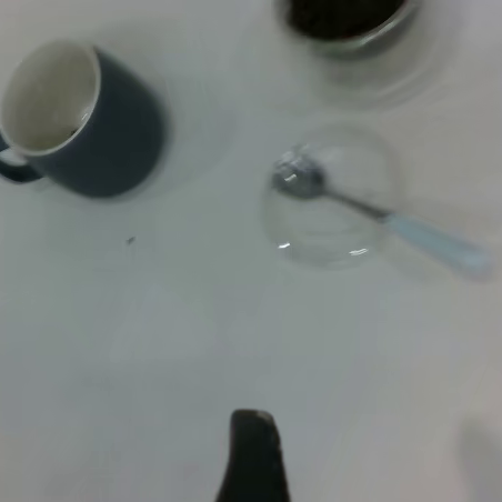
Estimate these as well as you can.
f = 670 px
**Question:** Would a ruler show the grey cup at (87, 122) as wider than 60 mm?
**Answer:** yes

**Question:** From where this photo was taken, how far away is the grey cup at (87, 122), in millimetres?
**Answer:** 406

